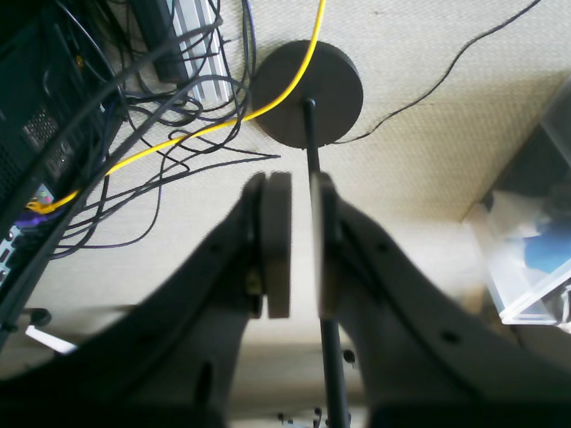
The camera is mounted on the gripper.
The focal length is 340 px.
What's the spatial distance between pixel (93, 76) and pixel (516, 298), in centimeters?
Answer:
97.7
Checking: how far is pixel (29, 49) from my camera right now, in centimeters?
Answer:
42.6
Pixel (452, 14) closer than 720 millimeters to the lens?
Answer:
Yes
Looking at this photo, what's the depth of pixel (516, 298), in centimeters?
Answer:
78.6
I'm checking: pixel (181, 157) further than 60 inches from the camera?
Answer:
No
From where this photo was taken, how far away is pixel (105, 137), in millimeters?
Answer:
593
